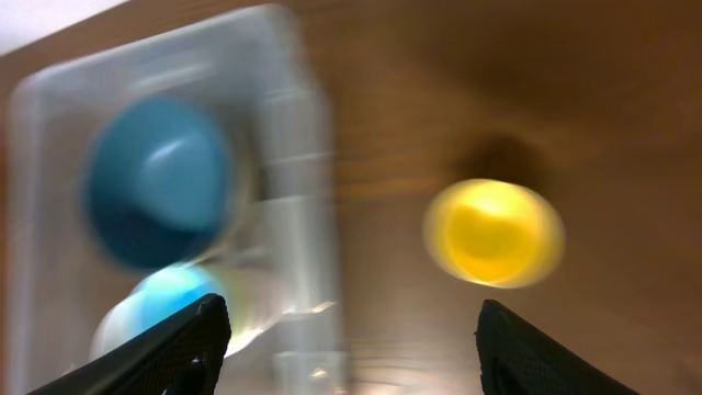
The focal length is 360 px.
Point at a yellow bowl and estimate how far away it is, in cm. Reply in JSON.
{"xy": [494, 225], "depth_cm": 26.3}
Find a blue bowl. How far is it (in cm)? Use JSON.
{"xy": [159, 187], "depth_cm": 38.4}
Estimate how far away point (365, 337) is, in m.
0.352
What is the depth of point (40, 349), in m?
0.473
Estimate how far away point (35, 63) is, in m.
0.526
